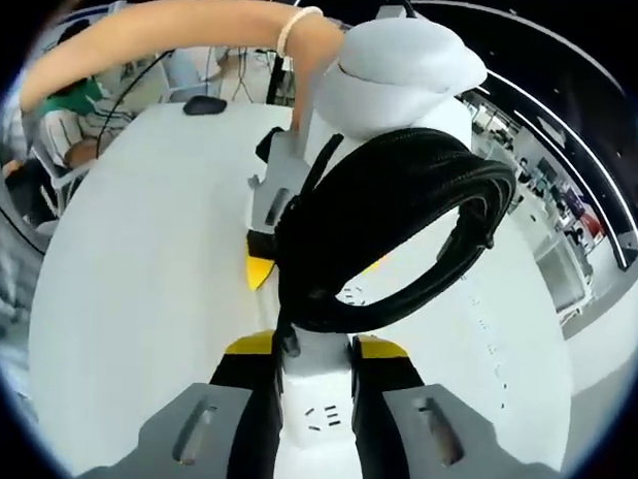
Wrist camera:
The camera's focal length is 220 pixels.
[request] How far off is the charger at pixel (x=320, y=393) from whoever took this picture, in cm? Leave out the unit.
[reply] 12.6
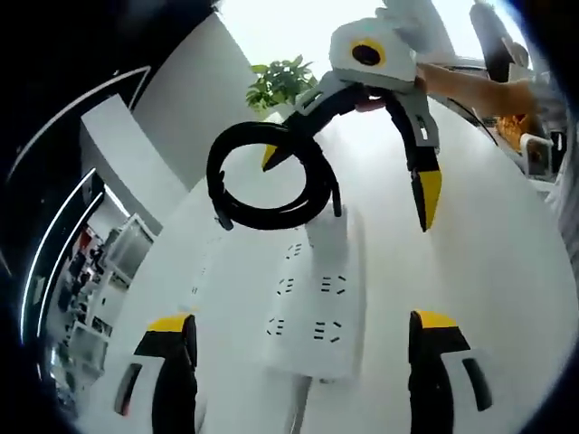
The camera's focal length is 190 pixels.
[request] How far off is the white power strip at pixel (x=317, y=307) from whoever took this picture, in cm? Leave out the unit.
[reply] 15.8
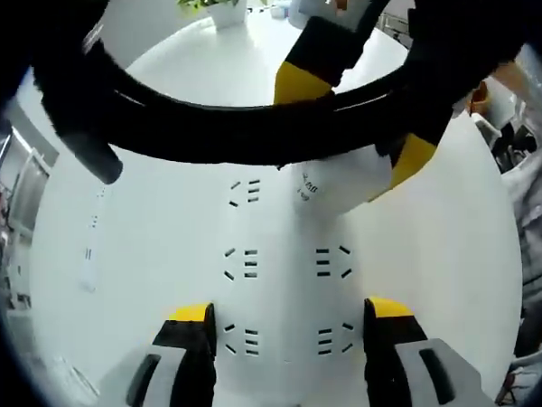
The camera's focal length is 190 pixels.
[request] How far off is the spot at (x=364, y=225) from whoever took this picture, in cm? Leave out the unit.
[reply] 13.3
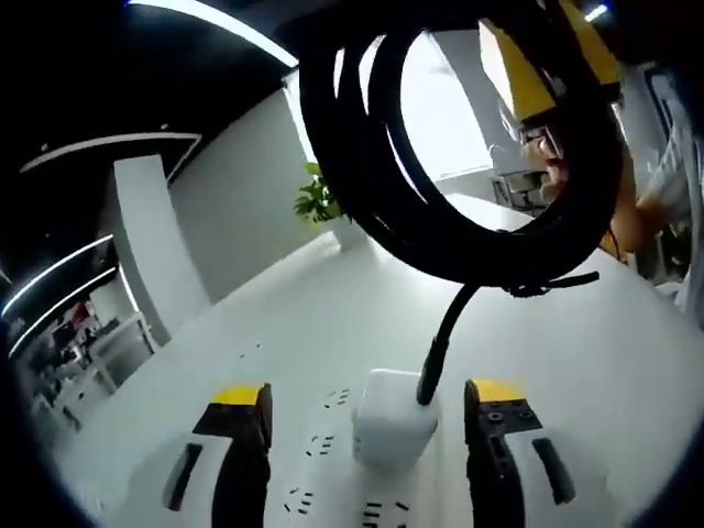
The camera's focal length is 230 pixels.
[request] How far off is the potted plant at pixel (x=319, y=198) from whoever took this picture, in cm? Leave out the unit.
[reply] 83.6
